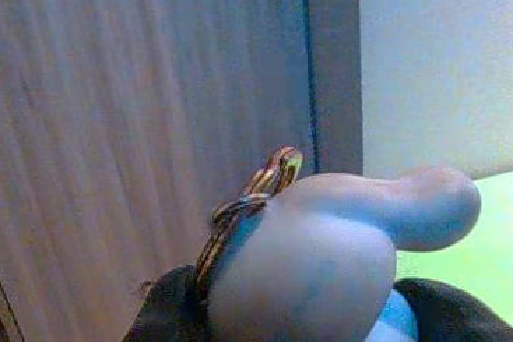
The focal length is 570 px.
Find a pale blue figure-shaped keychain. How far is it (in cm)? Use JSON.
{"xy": [308, 314], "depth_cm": 7.7}
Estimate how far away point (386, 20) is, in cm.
68.2
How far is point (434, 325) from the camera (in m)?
0.084
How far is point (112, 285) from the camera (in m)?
0.878
